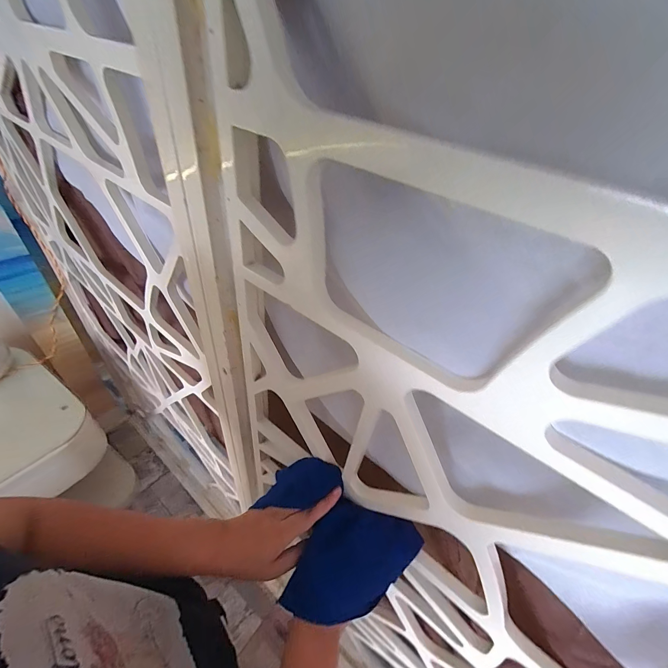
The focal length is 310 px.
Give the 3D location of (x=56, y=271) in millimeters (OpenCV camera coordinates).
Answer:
(-795, -181, 887)

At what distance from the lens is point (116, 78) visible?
0.28m

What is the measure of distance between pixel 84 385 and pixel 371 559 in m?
1.33

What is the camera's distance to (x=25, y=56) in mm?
362

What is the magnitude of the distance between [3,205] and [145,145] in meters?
0.66

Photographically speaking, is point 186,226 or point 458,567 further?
point 458,567

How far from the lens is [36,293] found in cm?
86.7

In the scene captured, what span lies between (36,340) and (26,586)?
1025mm

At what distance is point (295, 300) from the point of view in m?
0.28

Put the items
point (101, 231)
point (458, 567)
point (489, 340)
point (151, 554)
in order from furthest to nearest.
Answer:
point (101, 231) → point (458, 567) → point (151, 554) → point (489, 340)

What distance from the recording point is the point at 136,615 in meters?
0.27

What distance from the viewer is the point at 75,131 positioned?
39.9 centimetres

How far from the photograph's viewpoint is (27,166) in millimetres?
606

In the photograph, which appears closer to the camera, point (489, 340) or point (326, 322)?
point (489, 340)

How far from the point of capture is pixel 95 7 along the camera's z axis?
0.27 m

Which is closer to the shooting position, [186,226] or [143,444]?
[186,226]

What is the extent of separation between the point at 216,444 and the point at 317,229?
0.81m

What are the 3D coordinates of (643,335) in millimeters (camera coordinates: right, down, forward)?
(170, 1, 170)

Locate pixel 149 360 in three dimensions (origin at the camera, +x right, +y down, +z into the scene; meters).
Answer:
(-0.466, 0.066, 0.782)

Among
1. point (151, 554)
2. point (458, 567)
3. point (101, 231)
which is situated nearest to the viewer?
point (151, 554)

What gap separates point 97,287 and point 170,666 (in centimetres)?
74.6

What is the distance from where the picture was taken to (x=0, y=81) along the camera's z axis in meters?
0.46

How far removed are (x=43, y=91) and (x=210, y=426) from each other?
73.5cm
